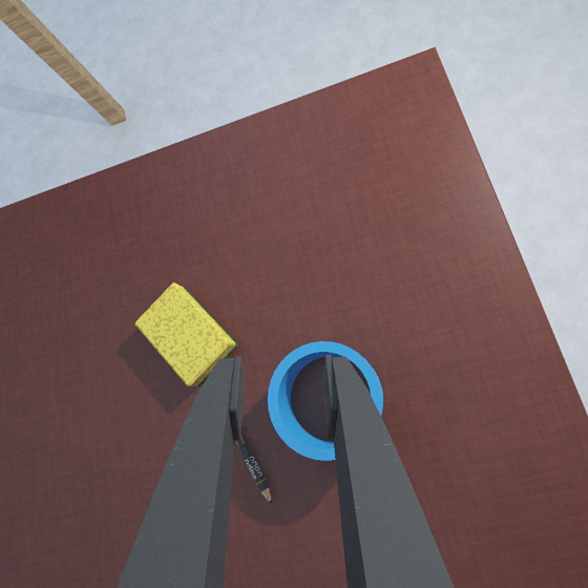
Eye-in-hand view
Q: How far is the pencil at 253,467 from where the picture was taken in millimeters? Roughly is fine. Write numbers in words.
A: Three hundred eighty-one millimetres
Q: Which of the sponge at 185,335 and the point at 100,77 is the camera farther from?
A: The point at 100,77
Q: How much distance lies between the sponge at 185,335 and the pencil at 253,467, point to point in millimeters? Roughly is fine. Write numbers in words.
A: One hundred thirty-six millimetres
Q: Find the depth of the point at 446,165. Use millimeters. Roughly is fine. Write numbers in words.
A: Four hundred twelve millimetres
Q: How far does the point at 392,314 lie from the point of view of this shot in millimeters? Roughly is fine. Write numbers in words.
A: Three hundred ninety-two millimetres
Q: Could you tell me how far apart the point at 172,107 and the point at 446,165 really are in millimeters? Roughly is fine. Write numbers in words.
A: One thousand five hundred fifty-one millimetres
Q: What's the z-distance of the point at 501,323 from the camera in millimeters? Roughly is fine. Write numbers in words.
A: Three hundred seventy millimetres
